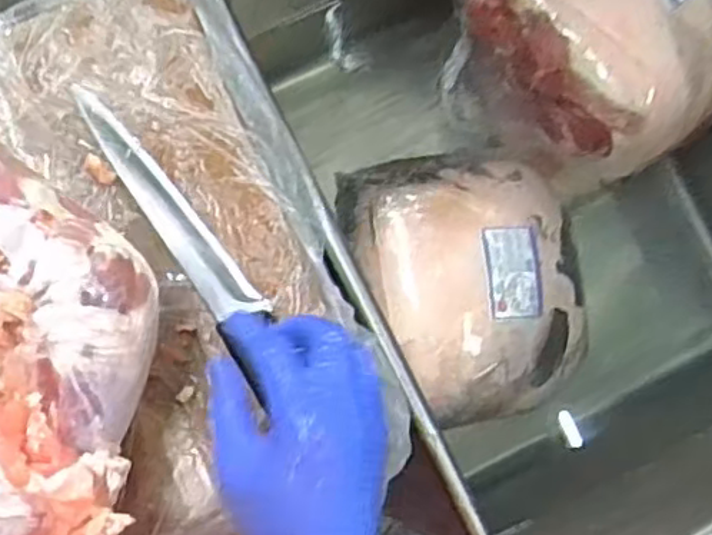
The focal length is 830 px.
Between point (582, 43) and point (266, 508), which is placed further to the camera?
point (582, 43)

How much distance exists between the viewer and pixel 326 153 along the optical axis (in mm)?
1157

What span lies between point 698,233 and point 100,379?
0.907 metres

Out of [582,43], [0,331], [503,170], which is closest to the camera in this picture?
[0,331]

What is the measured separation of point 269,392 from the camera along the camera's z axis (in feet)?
1.419

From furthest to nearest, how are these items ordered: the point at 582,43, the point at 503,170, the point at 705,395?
1. the point at 705,395
2. the point at 503,170
3. the point at 582,43

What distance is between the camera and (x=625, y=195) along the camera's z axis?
45.24 inches

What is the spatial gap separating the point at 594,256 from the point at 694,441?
293mm

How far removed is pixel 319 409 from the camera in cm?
43.3

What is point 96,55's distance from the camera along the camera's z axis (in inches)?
23.36

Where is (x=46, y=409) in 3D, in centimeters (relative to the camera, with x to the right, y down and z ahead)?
(-16.5, 7.6, 42.4)

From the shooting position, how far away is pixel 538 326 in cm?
98.6

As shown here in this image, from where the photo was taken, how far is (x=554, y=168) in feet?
3.515

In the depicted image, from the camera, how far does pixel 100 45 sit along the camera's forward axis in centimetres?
59.5

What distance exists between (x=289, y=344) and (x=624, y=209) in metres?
0.812

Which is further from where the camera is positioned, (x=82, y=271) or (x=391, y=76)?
(x=391, y=76)

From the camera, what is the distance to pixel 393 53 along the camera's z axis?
3.704 ft

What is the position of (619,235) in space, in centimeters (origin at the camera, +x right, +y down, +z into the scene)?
(35.1, -4.1, 117.1)

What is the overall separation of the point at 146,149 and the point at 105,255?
0.587ft

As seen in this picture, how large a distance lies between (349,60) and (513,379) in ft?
1.546

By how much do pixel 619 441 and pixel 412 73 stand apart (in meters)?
0.552

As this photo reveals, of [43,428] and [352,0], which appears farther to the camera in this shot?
[352,0]

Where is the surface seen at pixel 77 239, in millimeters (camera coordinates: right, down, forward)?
(-148, -15, 430)
